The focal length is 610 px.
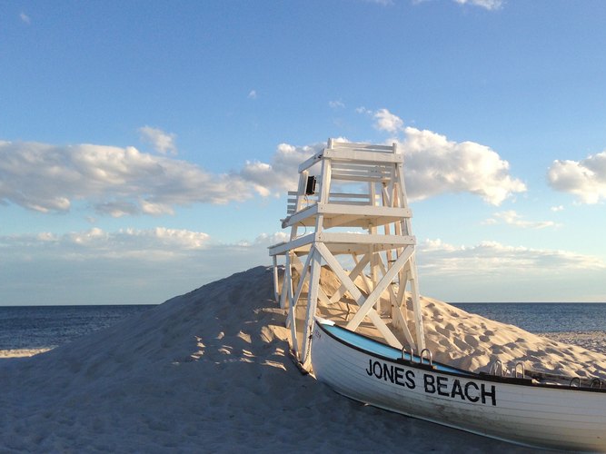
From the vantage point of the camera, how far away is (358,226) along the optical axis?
13.5 meters

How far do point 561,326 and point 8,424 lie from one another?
49.5m

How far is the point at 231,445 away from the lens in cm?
819

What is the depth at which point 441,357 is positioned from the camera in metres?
11.8

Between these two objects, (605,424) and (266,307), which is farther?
(266,307)

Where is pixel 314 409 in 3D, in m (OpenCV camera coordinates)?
(0.19, 2.84, 9.45)

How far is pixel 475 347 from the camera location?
12369 mm

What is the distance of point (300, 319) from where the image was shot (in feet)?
41.5

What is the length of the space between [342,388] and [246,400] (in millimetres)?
1559

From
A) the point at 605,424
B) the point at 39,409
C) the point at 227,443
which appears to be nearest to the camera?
the point at 605,424

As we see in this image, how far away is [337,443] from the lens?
27.1 feet

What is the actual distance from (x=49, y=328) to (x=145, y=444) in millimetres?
50032

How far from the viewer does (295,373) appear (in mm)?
10605

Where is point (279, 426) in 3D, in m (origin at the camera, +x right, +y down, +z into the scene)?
(-0.34, 2.94, 8.96)

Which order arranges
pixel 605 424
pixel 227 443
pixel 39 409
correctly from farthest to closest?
1. pixel 39 409
2. pixel 227 443
3. pixel 605 424

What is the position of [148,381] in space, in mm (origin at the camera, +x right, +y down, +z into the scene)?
(-2653, 2669, 10598)

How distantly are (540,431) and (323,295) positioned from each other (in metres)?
6.55

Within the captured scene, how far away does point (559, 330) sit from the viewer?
41935 millimetres

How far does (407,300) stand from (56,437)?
327 inches

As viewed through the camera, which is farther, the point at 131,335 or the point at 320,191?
the point at 131,335

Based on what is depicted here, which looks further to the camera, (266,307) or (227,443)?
(266,307)

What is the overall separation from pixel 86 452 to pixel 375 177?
23.5 ft

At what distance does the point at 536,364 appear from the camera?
39.3 feet
